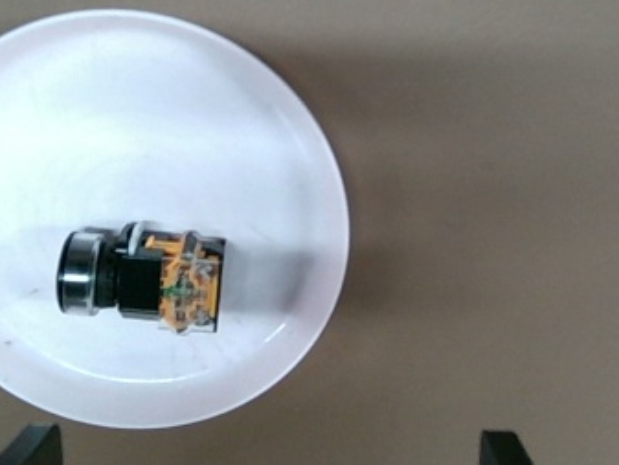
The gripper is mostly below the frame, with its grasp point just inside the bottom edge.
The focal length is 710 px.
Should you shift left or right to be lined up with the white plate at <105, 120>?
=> Left.
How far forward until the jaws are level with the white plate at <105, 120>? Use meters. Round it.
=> 0.14 meters.
